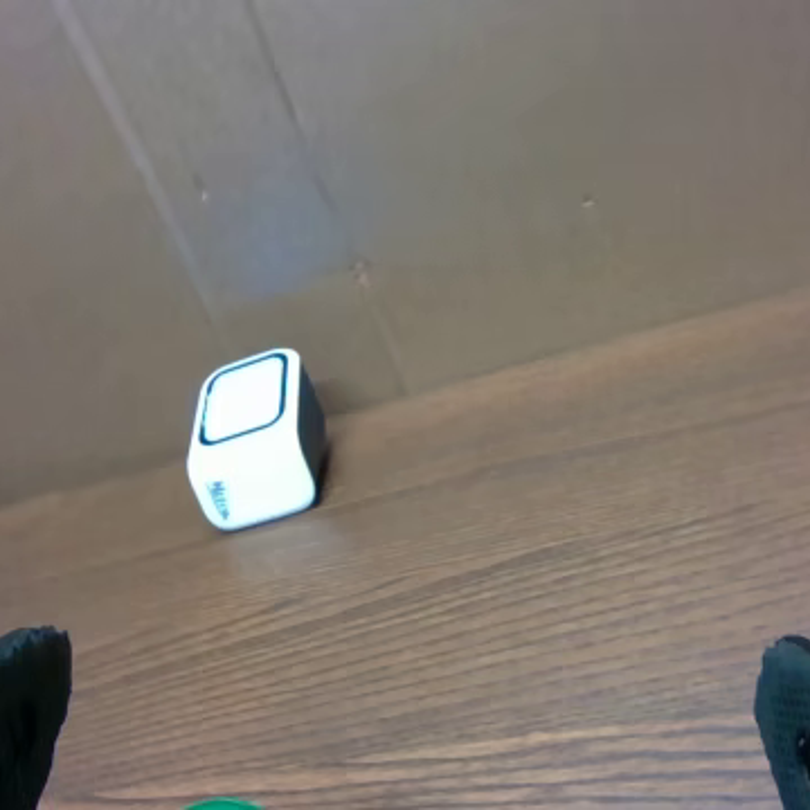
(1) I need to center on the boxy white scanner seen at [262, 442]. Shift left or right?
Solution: Left, that's it.
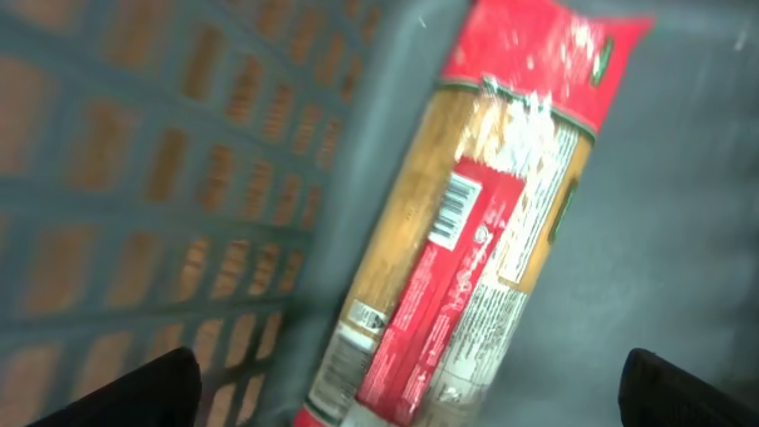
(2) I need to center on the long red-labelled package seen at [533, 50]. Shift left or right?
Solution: Right, that's it.
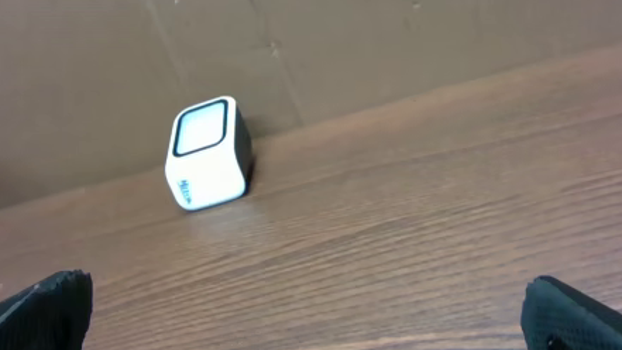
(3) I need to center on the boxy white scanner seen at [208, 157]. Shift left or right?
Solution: Left, that's it.
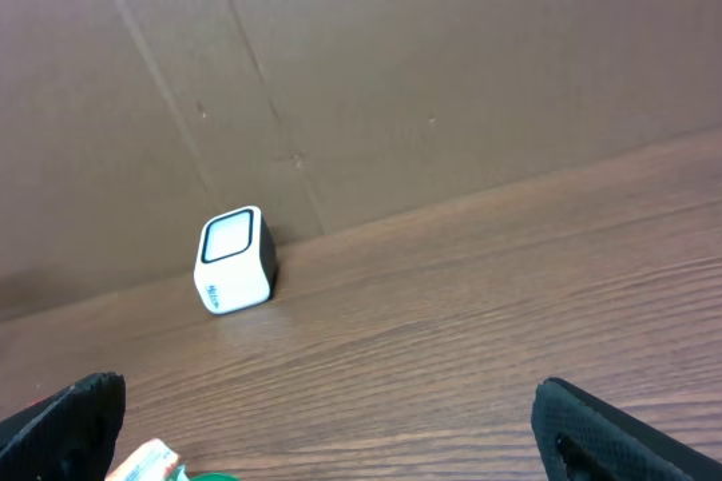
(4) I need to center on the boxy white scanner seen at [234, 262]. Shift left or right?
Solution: Left, that's it.
